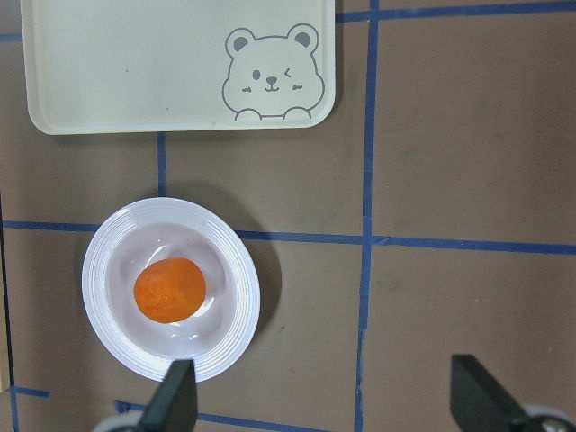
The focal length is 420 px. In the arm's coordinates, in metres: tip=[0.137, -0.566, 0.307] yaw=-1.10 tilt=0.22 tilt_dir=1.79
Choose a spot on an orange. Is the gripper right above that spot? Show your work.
Orange: at (171, 285)
Spot straight below the gripper: (359, 251)
Offset right in the picture ≈ -0.194 m
Offset up in the picture ≈ -0.029 m
Picture right, in the arm's axes = (cos(yaw), sin(yaw)) = (cos(-1.10), sin(-1.10)) = (0.454, -0.891)
Picture up, in the arm's axes = (-sin(yaw), cos(yaw)) = (0.891, 0.454)
Move = offset right * picture right + offset up * picture up = -0.194 * (0.454, -0.891) + (-0.029) * (0.891, 0.454) = (-0.114, 0.160) m
Goal = tip + move = (0.137, -0.566) + (-0.114, 0.160) = (0.023, -0.406) m
Length of the move = sqrt((-0.114)^2 + 0.160^2) = 0.196 m
Lined up (within 0.02 m)? 0.196 >= 0.02, so no
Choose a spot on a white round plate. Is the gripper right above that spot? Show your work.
White round plate: at (153, 229)
Spot straight below the gripper: (359, 251)
Offset right in the picture ≈ -0.235 m
Offset up in the picture ≈ 0.027 m
Picture right, in the arm's axes = (cos(yaw), sin(yaw)) = (cos(-1.10), sin(-1.10)) = (0.454, -0.891)
Picture up, in the arm's axes = (-sin(yaw), cos(yaw)) = (0.891, 0.454)
Move = offset right * picture right + offset up * picture up = -0.235 * (0.454, -0.891) + 0.027 * (0.891, 0.454) = (-0.083, 0.222) m
Goal = tip + move = (0.137, -0.566) + (-0.083, 0.222) = (0.054, -0.344) m
Length of the move = sqrt((-0.083)^2 + 0.222^2) = 0.237 m
Lined up (within 0.02 m)? 0.237 >= 0.02, so no
